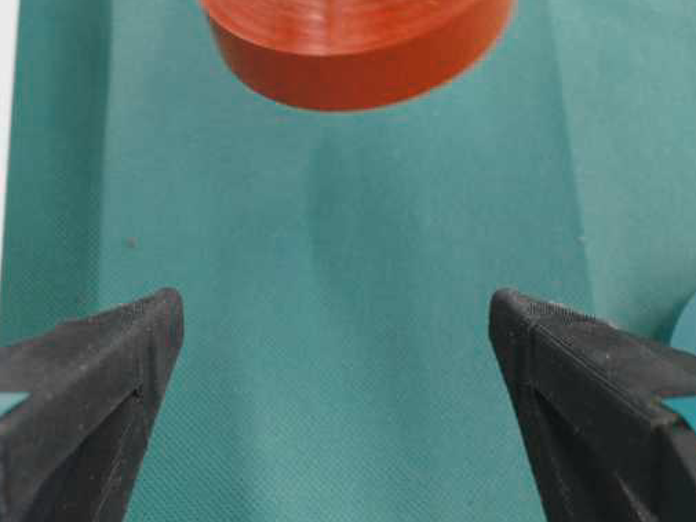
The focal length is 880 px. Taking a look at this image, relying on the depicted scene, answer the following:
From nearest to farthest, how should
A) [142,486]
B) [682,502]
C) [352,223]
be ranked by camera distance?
[682,502]
[142,486]
[352,223]

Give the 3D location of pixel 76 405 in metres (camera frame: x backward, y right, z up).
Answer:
(-0.118, -0.037, -0.020)

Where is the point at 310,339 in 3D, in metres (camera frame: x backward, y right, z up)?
(-0.243, -0.010, -0.022)

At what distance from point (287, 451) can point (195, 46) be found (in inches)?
5.05

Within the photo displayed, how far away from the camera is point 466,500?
0.23 m

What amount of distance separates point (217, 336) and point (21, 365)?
0.13 m

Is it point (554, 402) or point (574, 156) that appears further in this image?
point (574, 156)

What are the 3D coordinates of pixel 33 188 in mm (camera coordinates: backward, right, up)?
(-258, -94, 22)

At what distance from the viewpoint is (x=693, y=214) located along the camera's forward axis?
0.25 metres

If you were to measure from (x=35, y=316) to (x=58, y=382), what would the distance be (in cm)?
14.3

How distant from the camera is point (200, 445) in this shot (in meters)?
0.23

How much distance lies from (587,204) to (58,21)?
173 mm

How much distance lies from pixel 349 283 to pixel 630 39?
0.12m

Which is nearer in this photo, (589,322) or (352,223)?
(589,322)

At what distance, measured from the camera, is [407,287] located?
0.25 m

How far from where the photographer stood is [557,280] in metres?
0.25

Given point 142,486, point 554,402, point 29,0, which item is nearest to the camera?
point 554,402

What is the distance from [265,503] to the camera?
0.23m

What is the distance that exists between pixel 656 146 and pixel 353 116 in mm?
89

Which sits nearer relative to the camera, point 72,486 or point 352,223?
point 72,486

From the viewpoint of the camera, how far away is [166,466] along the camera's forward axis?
0.23 m

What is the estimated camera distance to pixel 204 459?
0.23m

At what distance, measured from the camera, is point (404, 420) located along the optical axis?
0.775 feet
